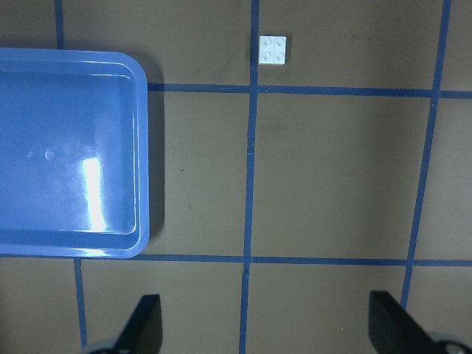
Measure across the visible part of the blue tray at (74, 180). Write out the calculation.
Real span ~ 26.3 cm
Edges: (74, 51), (74, 256)
Apparent span = 256 - 51 = 205 px
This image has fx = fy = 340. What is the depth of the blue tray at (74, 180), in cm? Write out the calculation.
Depth = focal length * real span / apparent span = 340 * 26.3 / 205 = 43.6 cm
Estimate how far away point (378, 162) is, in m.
0.465
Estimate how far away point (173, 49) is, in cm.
43.1
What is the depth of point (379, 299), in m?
0.136
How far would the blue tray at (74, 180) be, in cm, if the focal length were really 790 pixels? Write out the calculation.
Depth = focal length * real span / apparent span = 790 * 26.3 / 205 = 101.4 cm
